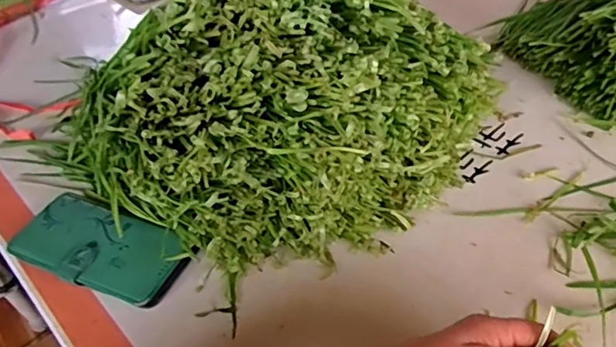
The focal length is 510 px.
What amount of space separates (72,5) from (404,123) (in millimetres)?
662

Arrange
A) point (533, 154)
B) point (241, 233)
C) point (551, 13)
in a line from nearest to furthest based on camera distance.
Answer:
point (241, 233) < point (533, 154) < point (551, 13)

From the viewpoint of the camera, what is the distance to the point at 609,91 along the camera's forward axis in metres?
0.506

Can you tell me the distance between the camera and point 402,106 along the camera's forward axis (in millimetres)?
438

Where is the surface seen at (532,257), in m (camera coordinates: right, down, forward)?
(0.193, 0.072, 0.411)

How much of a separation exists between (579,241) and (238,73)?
319 mm

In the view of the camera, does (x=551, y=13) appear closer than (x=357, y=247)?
No

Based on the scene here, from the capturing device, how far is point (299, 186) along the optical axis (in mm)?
430

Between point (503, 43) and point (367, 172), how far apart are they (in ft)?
1.116

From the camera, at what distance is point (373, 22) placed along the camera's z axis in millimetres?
479

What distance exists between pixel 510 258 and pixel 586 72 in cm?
24.9

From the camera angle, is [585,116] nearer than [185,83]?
No

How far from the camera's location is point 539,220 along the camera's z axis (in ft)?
1.423

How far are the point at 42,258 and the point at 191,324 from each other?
15.0cm

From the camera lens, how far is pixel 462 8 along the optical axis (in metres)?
0.729

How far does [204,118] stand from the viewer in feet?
1.348

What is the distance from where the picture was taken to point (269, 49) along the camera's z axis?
16.62 inches

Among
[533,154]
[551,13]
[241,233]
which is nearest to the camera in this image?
[241,233]

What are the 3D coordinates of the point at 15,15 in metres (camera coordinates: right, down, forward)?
(-0.445, -0.242, 0.860)

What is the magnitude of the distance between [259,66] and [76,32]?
551 mm

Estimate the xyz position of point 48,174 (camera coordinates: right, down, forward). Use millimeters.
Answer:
(-273, 2, 582)

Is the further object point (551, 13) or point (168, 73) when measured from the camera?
point (551, 13)

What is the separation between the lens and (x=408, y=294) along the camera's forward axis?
0.413m
